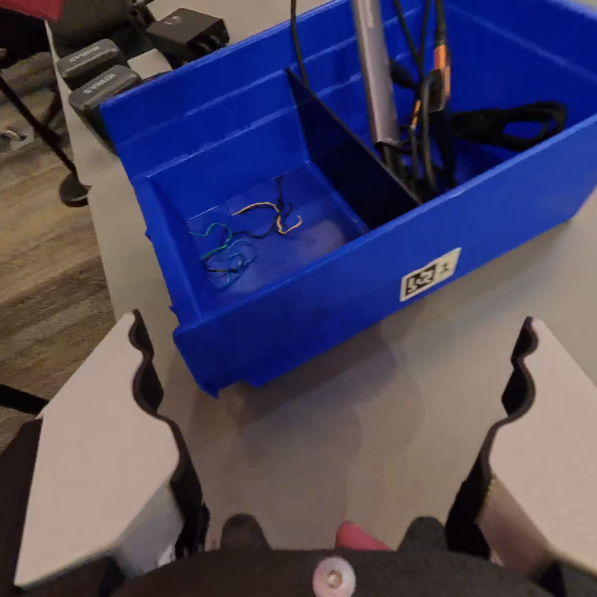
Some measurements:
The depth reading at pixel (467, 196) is 16 centimeters.
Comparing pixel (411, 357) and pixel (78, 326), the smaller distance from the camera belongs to pixel (411, 357).
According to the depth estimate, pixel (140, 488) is 6 centimeters from the camera.
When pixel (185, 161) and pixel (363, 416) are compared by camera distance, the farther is pixel (185, 161).
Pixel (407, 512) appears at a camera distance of 18 centimeters.
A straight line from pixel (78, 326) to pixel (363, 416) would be 133 centimeters long.
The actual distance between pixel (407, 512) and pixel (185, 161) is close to 30 centimeters.
